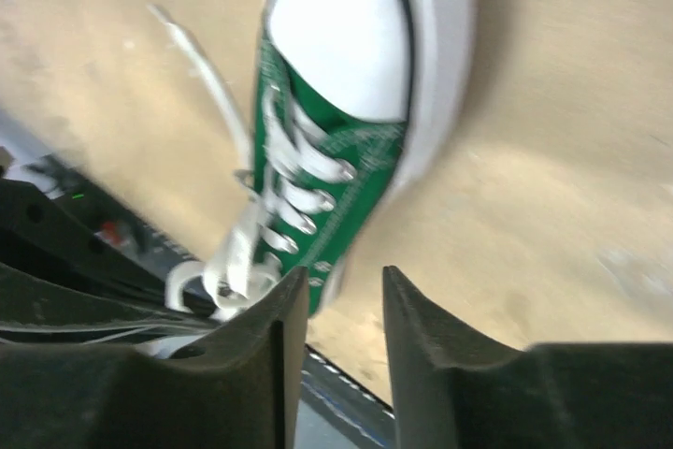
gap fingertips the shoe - 7 cm
